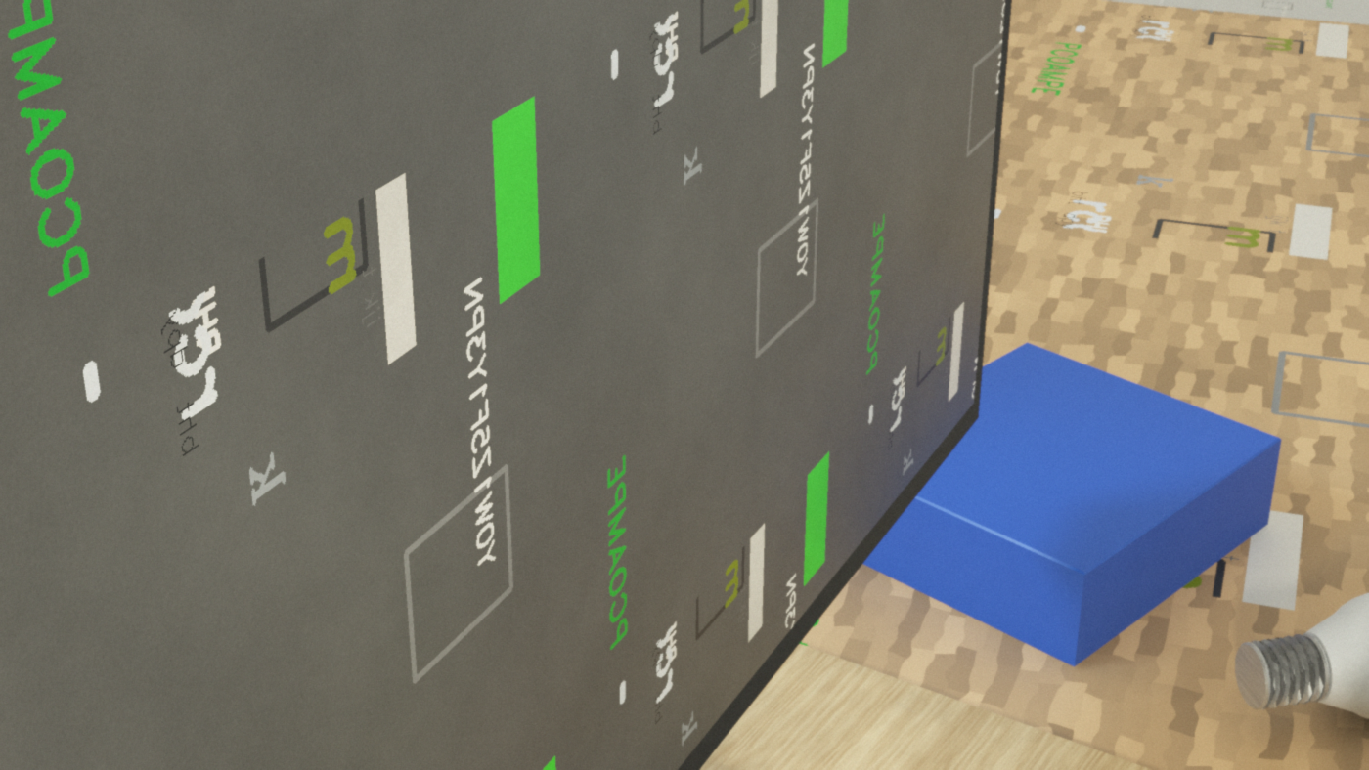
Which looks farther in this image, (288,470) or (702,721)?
(702,721)

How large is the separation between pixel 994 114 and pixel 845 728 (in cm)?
23.3

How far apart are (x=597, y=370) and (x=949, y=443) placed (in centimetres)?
30.4

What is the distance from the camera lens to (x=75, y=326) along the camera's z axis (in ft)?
1.027

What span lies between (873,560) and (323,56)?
0.544 metres

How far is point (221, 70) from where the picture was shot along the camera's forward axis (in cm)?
33.1

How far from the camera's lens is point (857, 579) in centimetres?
86.0

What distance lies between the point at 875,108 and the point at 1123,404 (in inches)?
13.29

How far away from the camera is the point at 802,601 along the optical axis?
0.646 meters

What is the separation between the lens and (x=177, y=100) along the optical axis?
323mm

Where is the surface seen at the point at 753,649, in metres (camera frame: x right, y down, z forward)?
(0.021, 0.079, 0.615)

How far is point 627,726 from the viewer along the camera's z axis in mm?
541

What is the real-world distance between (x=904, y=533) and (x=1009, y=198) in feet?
1.422

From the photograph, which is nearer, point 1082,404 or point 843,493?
point 843,493

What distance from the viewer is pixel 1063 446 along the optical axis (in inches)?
34.31

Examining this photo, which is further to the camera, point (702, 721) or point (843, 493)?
point (843, 493)

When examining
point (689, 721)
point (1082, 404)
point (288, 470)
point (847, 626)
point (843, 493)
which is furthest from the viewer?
point (1082, 404)

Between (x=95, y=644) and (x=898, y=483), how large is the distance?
0.414 meters

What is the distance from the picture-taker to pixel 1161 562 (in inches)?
32.71

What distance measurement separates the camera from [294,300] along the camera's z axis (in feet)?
1.192

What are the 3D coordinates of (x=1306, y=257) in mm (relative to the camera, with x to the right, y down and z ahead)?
(350, -72, 1155)

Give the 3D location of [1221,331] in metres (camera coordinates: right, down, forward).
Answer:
(0.280, -0.028, 1.070)

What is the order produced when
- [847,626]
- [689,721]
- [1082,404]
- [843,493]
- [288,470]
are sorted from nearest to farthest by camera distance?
[288,470], [689,721], [843,493], [847,626], [1082,404]
